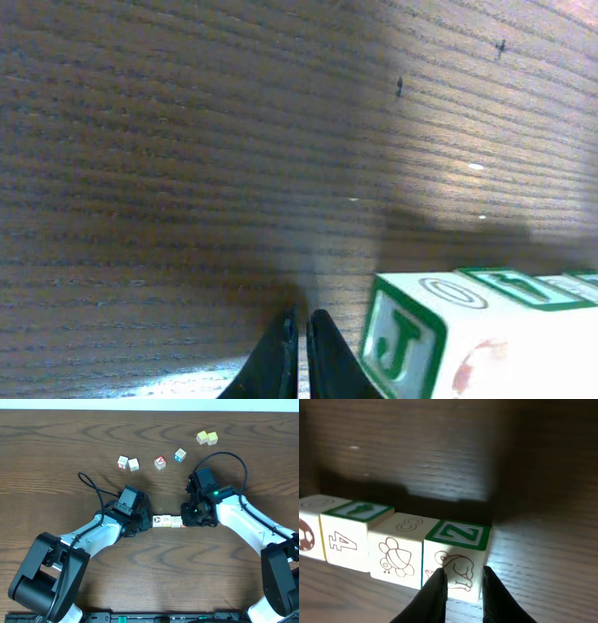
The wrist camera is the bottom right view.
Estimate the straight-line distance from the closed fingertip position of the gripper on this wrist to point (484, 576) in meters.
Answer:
0.018

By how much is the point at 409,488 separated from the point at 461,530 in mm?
42

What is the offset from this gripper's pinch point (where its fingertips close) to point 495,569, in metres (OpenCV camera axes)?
(0.024, 0.002, 0.029)

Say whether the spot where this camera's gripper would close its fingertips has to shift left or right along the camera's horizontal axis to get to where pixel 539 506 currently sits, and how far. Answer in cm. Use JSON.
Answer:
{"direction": "right", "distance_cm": 4.3}

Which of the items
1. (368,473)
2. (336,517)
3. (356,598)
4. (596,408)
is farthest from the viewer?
(356,598)

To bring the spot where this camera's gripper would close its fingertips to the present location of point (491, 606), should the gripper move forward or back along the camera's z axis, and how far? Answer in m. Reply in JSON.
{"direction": "back", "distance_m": 0.029}

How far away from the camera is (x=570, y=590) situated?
0.373 ft

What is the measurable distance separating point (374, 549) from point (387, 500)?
0.037 m

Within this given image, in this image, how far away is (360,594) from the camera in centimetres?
16.5

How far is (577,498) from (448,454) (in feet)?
0.233

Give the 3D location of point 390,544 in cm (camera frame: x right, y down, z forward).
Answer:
(-2.8, 1.7, 10.1)

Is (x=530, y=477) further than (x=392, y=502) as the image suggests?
No

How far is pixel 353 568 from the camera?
0.368 feet

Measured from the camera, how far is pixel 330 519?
10.6 cm

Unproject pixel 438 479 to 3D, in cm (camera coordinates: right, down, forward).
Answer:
(-0.6, -1.8, 11.6)

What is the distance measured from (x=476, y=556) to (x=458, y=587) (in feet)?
0.066

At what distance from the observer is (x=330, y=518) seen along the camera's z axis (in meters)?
0.106

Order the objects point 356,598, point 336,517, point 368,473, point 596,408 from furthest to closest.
point 356,598
point 368,473
point 336,517
point 596,408

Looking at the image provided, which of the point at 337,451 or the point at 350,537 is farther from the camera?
the point at 337,451

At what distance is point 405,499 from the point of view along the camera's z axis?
0.126 m

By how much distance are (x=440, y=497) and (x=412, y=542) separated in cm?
3.4

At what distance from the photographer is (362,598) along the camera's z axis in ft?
0.543

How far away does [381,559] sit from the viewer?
0.343ft

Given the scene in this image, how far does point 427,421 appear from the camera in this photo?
0.355 ft

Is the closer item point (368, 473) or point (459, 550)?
point (459, 550)

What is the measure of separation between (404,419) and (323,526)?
7.1cm

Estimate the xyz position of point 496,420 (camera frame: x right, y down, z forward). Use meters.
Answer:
(0.024, -0.045, 0.098)
